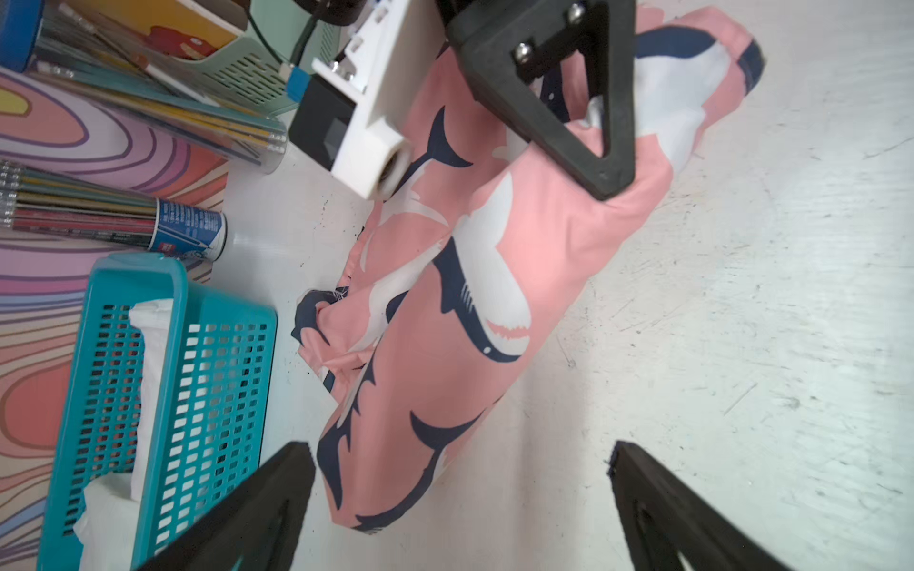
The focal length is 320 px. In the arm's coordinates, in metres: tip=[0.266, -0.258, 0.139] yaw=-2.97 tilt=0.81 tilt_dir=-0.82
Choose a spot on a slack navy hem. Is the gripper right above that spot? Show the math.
Slack navy hem: pixel (312, 311)
Going straight down, the gripper lands at: (559, 398)
Gap right in the image ≈ -0.199 m
Gap up in the image ≈ 0.059 m
Image right, in the arm's axes = (cos(yaw), sin(yaw)) = (cos(-2.97), sin(-2.97)) = (-0.985, -0.171)
Image up, in the arm's axes = (-sin(yaw), cos(yaw)) = (0.171, -0.985)
Move = gap right × image right + gap up × image up = -0.199 × (-0.985, -0.171) + 0.059 × (0.171, -0.985) = (0.206, -0.024) m
Target = tip + move = (0.266, -0.258) + (0.206, -0.024) = (0.472, -0.282) m
Distance to move = √(0.206² + (-0.024)²) = 0.207 m
Lined up (within 0.02 m)? 0.207 ≥ 0.02, so no
